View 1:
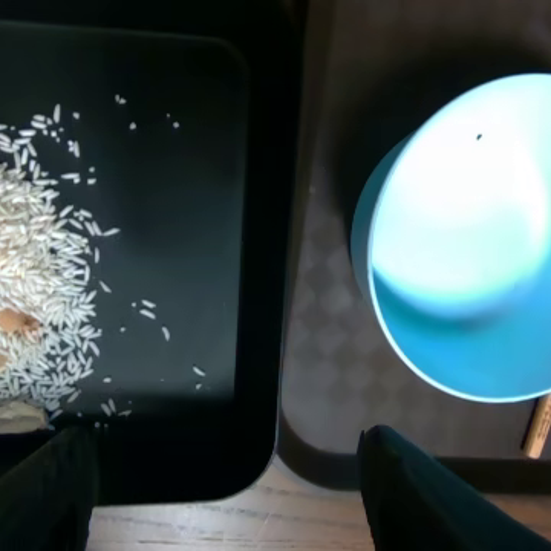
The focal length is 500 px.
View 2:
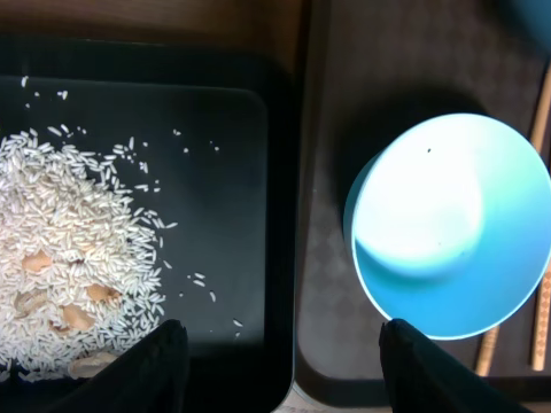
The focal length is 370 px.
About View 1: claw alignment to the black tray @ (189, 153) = Left by 1.4 centimeters; up by 2.8 centimeters
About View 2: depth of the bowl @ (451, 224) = 24.4 centimeters
